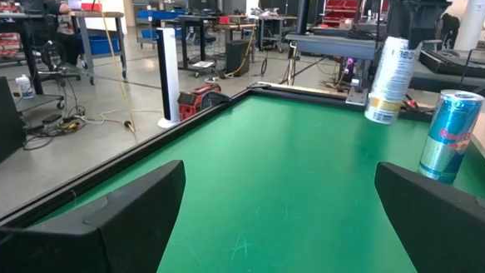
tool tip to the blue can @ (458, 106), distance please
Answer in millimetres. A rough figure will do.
About 375 mm.

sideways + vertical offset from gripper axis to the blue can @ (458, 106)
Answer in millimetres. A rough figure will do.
267 mm to the right / 45 mm down.

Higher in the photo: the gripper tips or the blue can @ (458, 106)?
The blue can @ (458, 106).

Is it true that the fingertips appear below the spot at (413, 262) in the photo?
No.

